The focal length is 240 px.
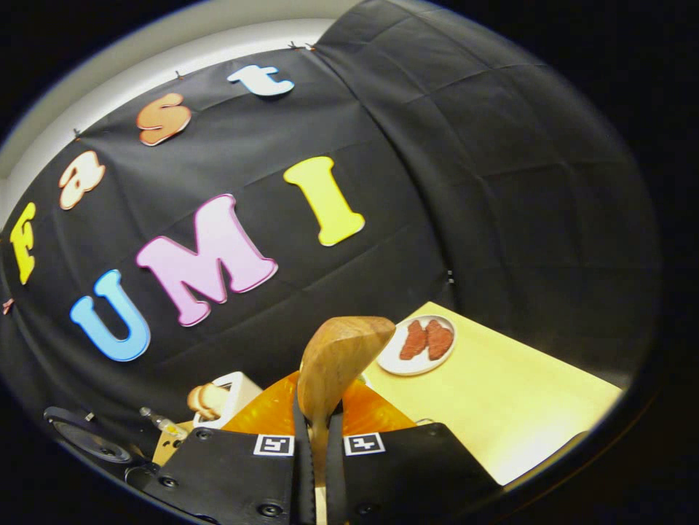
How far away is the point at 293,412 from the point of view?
79 millimetres

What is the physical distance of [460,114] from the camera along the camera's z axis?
0.54m

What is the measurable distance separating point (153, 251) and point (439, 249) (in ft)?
3.40

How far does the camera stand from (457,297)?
978 mm

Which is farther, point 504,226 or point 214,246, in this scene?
point 504,226

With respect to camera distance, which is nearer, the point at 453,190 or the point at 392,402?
the point at 392,402

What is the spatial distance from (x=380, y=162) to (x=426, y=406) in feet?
2.82

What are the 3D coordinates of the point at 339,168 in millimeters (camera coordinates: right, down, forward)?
(-24, -361, 738)

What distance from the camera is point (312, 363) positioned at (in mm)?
79

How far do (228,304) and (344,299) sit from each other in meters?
0.37

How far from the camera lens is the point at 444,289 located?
3.170 ft

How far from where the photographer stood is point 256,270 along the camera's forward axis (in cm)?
63.3

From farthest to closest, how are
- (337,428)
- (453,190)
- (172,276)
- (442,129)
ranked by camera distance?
1. (453,190)
2. (442,129)
3. (172,276)
4. (337,428)

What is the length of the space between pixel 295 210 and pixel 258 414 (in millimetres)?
668

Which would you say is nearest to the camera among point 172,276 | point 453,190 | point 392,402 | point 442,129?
point 392,402

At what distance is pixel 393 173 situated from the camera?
2.715ft

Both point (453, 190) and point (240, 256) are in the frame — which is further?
point (453, 190)

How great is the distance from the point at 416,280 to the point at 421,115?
704mm

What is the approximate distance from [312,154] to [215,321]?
2.214ft

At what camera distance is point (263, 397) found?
0.297 feet

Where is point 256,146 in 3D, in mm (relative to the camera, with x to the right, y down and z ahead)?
(-280, -424, 618)

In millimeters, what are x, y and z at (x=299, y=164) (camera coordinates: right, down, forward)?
(-150, -360, 680)

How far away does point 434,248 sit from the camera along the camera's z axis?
0.92 metres
